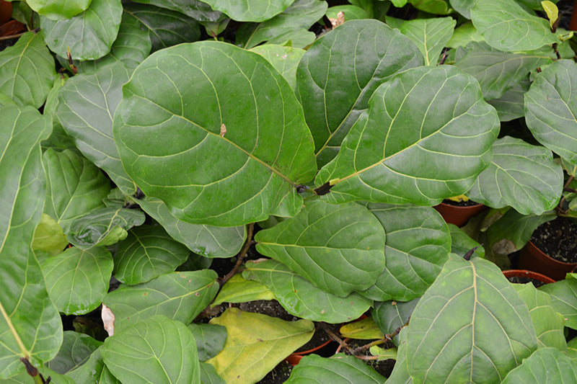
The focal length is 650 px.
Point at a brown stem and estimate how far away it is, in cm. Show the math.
Pixel: (240, 255)
Edge pixels: (221, 286), (254, 223)
Size in the image = √((254 - 221)² + (286 - 223)²) = 71 px
Actual size ≈ 12.8 cm
Distance from the camera = focal length × actual size / size in the image = 650 × 12.8 / 71 = 117.2 cm
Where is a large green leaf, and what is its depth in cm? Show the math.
Pixel: (213, 135)
Edge pixels: (130, 80), (301, 199)
Size in the image = √((301 - 130)² + (199 - 80)²) = 208 px
Actual size ≈ 29.1 cm
Distance from the camera = focal length × actual size / size in the image = 650 × 29.1 / 208 = 90.9 cm
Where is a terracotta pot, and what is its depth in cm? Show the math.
Pixel: (459, 212)
Edge pixels: (433, 207), (486, 208)
Size in the image = √((486 - 433)² + (208 - 207)²) = 53 px
Actual size ≈ 11.2 cm
Distance from the camera = focal length × actual size / size in the image = 650 × 11.2 / 53 = 137.4 cm
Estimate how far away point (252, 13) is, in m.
1.227
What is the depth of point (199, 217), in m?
0.918
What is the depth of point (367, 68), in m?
1.035
